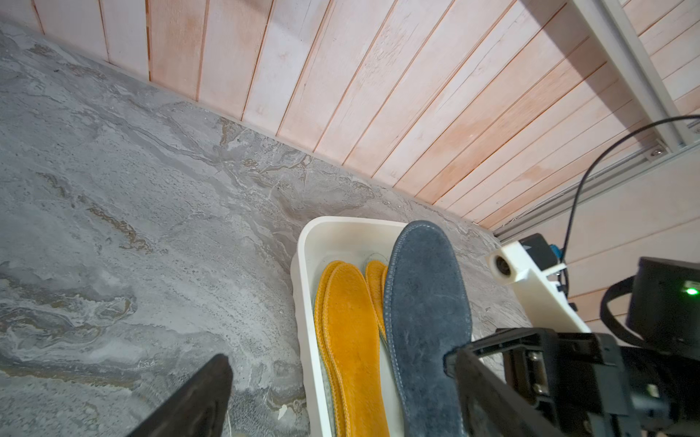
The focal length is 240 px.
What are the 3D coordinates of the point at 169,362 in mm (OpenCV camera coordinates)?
(-160, 120, 226)

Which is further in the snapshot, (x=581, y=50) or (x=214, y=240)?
(x=581, y=50)

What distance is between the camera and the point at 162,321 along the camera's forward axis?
237 mm

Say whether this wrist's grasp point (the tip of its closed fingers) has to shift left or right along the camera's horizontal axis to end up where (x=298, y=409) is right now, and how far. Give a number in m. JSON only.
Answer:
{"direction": "left", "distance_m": 0.048}

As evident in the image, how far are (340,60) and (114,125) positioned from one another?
30.9 centimetres

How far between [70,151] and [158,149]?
7.8 centimetres

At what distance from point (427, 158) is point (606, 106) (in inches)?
12.64

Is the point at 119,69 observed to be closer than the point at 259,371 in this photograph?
No

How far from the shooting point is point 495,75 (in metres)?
0.402

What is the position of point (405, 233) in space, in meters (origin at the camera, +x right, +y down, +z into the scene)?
(0.056, 0.009, 0.224)

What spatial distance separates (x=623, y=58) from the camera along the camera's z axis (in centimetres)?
35.0

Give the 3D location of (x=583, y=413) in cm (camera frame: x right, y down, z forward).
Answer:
(16.0, 11.9, 16.3)

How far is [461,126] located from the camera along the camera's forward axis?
0.470 meters

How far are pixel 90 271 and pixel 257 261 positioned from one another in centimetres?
15.1

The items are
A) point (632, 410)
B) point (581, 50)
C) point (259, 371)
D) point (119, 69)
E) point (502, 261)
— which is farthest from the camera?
point (581, 50)

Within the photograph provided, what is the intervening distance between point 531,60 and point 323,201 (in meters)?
0.391

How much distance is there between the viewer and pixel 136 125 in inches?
12.40

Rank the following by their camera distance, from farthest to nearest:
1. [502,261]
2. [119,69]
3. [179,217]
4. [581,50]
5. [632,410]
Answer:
[581,50] > [119,69] > [179,217] > [502,261] > [632,410]

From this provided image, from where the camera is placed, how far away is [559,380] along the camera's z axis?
181 mm

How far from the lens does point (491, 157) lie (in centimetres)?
53.1

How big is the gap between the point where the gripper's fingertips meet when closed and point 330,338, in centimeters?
19.4

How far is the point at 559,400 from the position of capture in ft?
0.579

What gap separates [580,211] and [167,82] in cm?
89.0

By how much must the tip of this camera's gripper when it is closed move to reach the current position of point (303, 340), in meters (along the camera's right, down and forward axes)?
(-0.043, 0.065, 0.165)

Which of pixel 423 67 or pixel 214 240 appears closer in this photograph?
pixel 214 240

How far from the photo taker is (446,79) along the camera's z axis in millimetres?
403

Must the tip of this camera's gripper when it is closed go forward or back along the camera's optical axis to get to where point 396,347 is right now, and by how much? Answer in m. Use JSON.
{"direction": "forward", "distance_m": 0.107}
